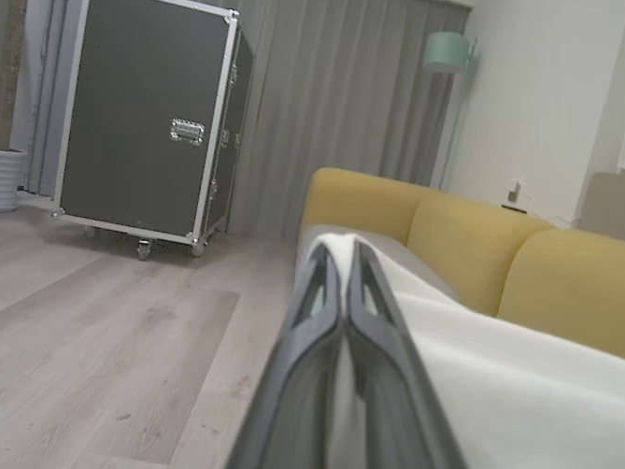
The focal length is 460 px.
### More than 6.9 feet between the camera and the surface at x=55, y=6? Return a boolean.
true

### How far into the scene is the surface at x=269, y=299, counting from the camera?
It's about 7.3 feet away.

### depth from camera for the surface at x=388, y=149
The surface at x=388, y=149 sits about 11.5 feet away.

### From this vantage point, how far off is the surface at x=500, y=25?
It's 8.9 feet away.

### need distance the surface at x=535, y=320 to the surface at x=55, y=6
About 11.7 feet, straight-line.

### Which is closer to where the photo was taken from, the surface at x=1, y=186 or the surface at x=115, y=362?
The surface at x=115, y=362, by the look of it.

